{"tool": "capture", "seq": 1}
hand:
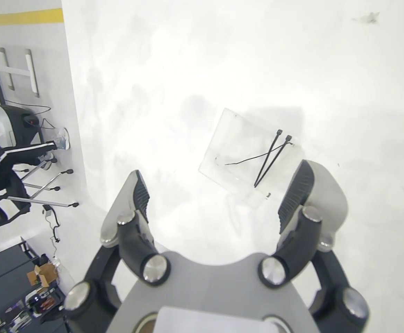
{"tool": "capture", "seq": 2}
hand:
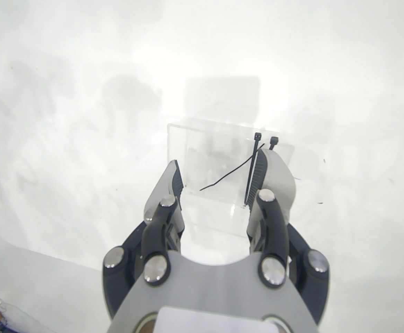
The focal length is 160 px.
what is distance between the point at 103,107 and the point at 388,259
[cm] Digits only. 35.6
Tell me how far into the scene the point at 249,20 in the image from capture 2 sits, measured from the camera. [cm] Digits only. 11.2
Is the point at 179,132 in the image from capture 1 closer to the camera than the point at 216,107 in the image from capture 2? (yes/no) no
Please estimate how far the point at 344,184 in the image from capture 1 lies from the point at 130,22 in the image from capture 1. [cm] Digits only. 39.7
